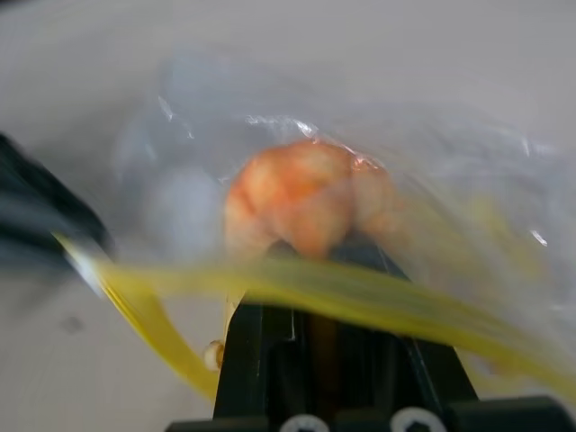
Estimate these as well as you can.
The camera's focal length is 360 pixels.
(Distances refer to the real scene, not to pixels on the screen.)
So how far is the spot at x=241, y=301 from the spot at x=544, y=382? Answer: Estimated: 11.5 centimeters.
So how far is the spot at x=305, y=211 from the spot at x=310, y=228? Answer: Estimated: 0.4 centimeters.
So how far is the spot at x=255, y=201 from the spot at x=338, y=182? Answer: Estimated: 2.3 centimeters.
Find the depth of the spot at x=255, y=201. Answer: Roughly 9.9 centimeters from the viewpoint.
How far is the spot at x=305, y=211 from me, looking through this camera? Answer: Approximately 9.1 centimeters.
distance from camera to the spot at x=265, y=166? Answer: 10.0 centimeters or so.
